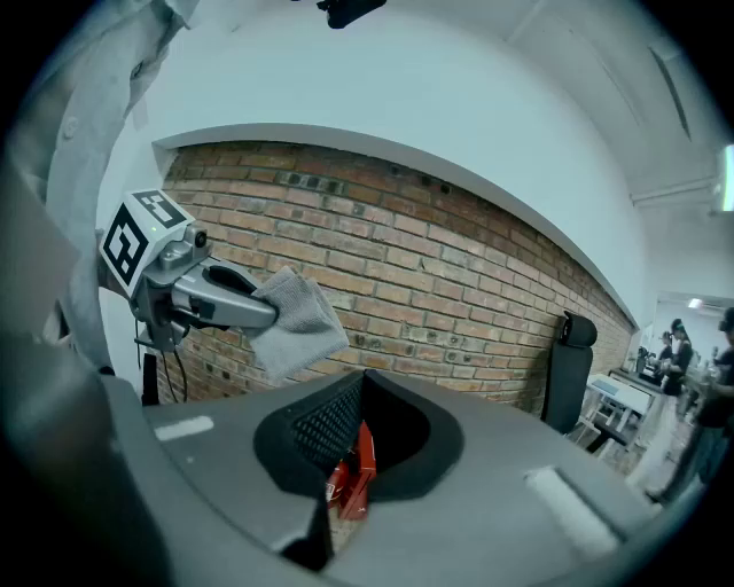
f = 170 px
Question: What's the camera's distance to pixel (405, 212)?
A. 545 mm
B. 233 mm
C. 152 mm
D. 356 mm
Answer: A

Question: From where this photo was taken, how far away is pixel (213, 329)?
A. 746 mm
B. 1568 mm
C. 1081 mm
D. 514 mm
Answer: D

Question: From the viewpoint of this shot, is pixel (455, 370) under 1000 mm away?
A. Yes
B. No
Answer: A

Question: How far is pixel (483, 373) from me, looking through this camera?
A. 617 mm
B. 304 mm
Answer: A

Question: Pixel (218, 206) is how far from pixel (373, 295)?
A. 187 mm
B. 99 mm
C. 351 mm
D. 660 mm
Answer: D

Question: Based on this photo, what's the distance between pixel (483, 373) and pixel (379, 279)?
A. 327 mm
B. 605 mm
Answer: B

Question: Calculate the distance from pixel (455, 370) to pixel (213, 329).
A. 944 mm
B. 1976 mm
C. 2859 mm
D. 1365 mm
Answer: A

